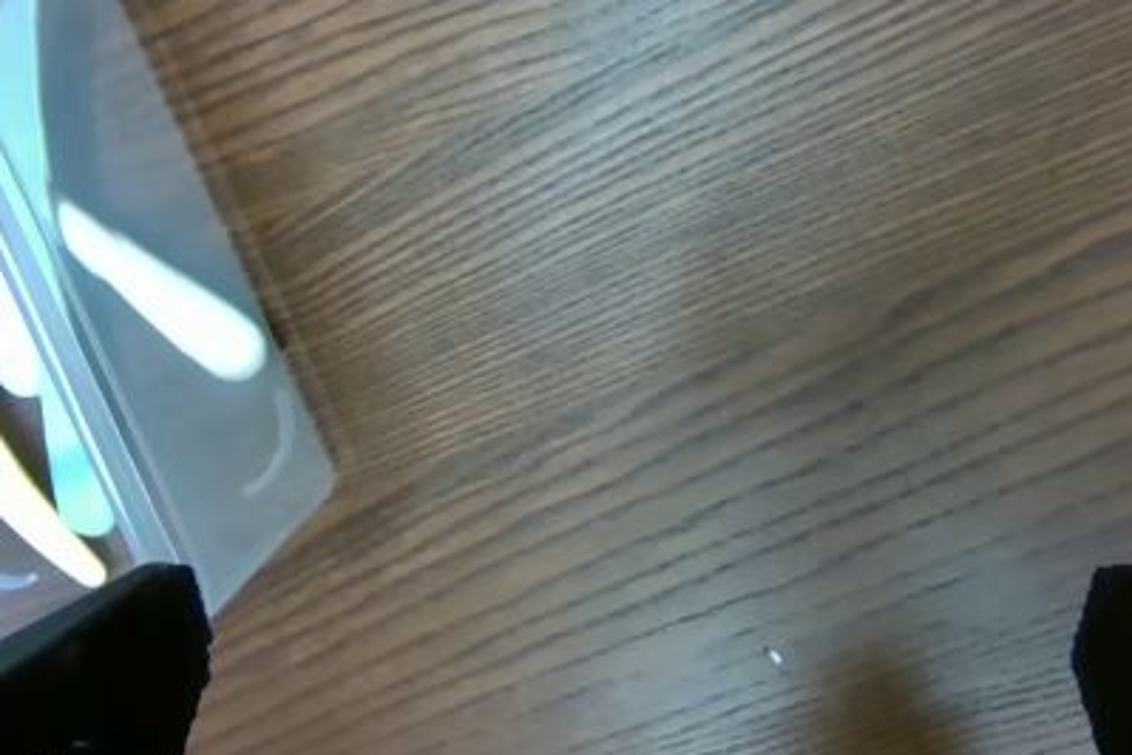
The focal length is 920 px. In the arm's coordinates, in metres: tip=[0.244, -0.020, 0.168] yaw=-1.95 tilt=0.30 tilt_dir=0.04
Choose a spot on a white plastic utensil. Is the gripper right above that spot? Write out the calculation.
White plastic utensil: pixel (15, 498)
Where the gripper would land: (706, 304)
Offset right in the picture ≈ -0.227 m
Offset up in the picture ≈ -0.070 m
Picture right, in the arm's axes = (cos(yaw), sin(yaw)) = (cos(-1.95), sin(-1.95)) = (-0.370, -0.929)
Picture up, in the arm's axes = (-sin(yaw), cos(yaw)) = (0.929, -0.370)
Move = offset right * picture right + offset up * picture up = -0.227 * (-0.370, -0.929) + (-0.070) * (0.929, -0.370) = (0.019, 0.237) m
New position = tip + move = (0.244, -0.020) + (0.019, 0.237) = (0.263, 0.217) m
Distance to move = sqrt(0.019^2 + 0.237^2) = 0.238 m
Lined up (within 0.02 m)? 0.238 >= 0.02, so no
